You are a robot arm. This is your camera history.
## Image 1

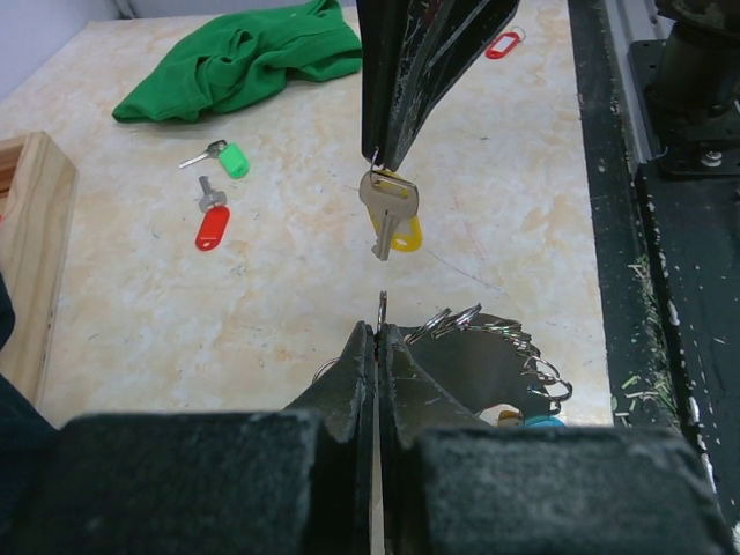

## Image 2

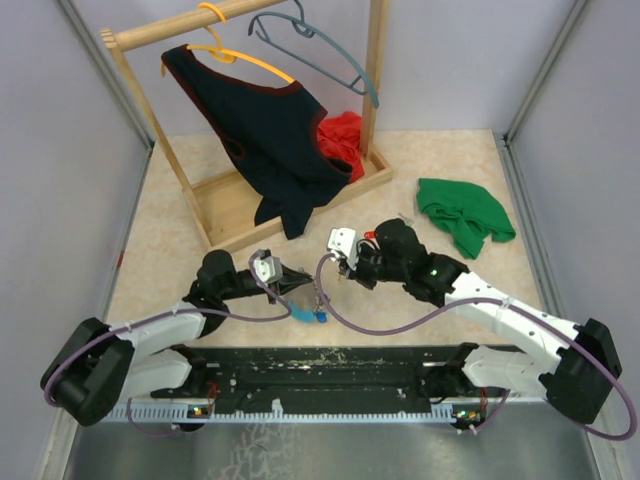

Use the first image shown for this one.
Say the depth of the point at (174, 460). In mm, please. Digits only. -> 32
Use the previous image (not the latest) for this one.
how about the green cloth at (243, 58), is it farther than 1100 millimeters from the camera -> no
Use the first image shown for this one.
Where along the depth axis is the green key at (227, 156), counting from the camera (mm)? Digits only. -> 434
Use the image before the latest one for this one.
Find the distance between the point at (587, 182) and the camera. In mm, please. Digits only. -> 386
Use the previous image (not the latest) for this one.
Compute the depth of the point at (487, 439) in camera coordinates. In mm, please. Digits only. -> 33
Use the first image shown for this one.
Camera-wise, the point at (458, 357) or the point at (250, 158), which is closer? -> point at (458, 357)
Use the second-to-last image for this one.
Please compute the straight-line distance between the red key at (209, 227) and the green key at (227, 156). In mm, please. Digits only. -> 87
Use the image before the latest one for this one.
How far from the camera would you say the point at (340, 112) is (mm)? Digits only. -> 466
